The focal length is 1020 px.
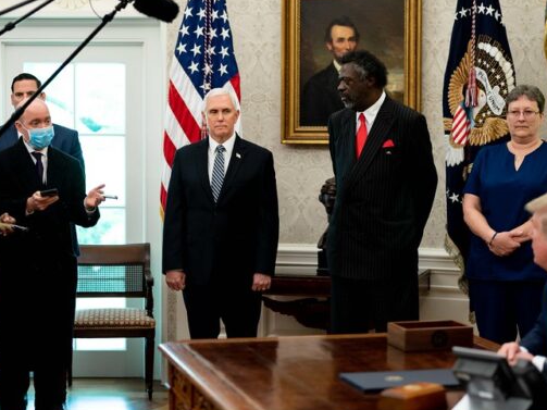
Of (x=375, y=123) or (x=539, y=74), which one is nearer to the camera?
(x=375, y=123)

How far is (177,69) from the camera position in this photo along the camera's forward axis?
19.7 feet

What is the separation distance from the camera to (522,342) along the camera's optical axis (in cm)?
303

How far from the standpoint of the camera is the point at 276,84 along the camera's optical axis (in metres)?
6.35

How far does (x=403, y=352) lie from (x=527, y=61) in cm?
339

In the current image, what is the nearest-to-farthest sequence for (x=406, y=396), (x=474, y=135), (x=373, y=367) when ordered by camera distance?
(x=406, y=396) → (x=373, y=367) → (x=474, y=135)

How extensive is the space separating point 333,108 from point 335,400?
3900 mm

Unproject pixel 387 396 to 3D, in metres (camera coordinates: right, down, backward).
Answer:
(0.26, 0.44, -2.39)

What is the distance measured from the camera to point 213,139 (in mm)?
5045

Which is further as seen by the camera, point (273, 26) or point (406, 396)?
point (273, 26)

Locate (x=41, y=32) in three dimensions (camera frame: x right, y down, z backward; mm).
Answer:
(-1498, -1119, -6568)

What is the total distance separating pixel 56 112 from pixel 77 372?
67.1 inches

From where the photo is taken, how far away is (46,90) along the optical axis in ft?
21.5

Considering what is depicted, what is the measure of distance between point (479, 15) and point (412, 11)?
54 centimetres

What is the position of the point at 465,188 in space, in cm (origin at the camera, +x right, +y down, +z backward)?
(89, -8, -476)

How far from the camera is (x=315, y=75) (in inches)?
247

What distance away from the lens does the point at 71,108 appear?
6.65 metres

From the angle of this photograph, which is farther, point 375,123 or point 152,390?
point 152,390

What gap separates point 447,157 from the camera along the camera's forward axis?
573cm

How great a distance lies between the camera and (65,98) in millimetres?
6648

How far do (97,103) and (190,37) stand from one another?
982mm

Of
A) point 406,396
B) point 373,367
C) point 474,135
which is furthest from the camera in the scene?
point 474,135

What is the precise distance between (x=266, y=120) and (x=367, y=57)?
1.94 m
